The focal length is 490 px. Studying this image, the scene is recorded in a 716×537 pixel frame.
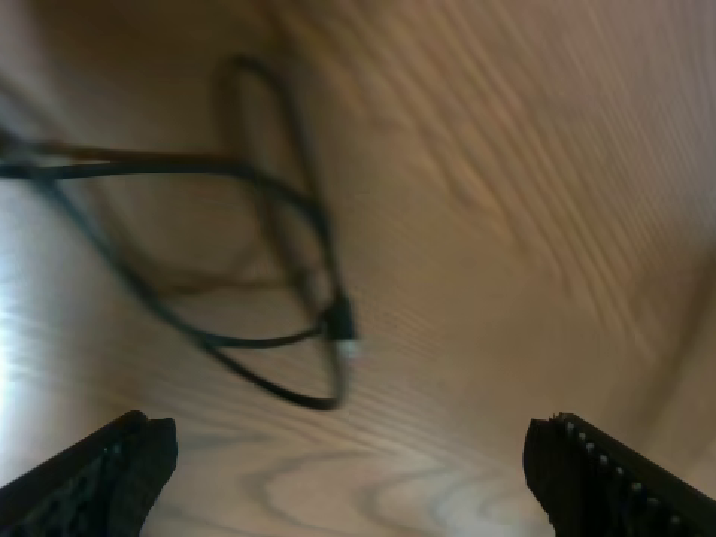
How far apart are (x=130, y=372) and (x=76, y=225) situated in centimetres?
7.6

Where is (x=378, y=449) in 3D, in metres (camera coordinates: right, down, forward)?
(0.015, 0.135, 0.360)

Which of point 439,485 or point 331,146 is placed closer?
point 331,146

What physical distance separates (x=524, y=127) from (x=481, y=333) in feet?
0.502

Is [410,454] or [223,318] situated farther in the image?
[410,454]

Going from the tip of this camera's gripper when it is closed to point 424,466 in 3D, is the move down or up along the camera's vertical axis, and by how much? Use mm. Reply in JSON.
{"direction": "down", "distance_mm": 132}

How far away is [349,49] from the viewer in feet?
0.711

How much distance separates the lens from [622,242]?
428mm

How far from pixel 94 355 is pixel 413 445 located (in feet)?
0.838

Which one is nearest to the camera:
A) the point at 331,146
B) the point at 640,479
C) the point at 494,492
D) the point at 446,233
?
the point at 640,479

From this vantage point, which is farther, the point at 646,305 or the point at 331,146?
the point at 646,305

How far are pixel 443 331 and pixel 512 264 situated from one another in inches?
2.78

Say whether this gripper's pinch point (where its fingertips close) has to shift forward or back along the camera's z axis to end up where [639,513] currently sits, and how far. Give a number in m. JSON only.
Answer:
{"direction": "back", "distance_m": 0.028}

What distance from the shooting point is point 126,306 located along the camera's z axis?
8.30 inches

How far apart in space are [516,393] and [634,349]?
0.201m

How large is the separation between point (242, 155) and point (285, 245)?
2.00 inches

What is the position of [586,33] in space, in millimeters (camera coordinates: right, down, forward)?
(139, -143, 294)

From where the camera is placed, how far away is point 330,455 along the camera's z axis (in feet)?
1.091

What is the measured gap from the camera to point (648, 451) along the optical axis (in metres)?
0.754

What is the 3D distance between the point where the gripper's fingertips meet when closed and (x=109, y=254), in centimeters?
14.9

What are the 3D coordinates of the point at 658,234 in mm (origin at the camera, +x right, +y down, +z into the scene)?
(285, -32, 460)

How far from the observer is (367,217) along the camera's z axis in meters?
0.262

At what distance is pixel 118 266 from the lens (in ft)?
0.663

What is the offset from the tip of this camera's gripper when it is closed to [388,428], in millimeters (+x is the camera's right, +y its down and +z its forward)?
(24, 84, 260)

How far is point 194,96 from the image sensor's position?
0.190 m

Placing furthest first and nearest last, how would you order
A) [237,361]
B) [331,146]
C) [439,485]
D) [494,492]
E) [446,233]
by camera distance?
[494,492] → [439,485] → [446,233] → [237,361] → [331,146]

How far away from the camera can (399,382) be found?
1.111ft
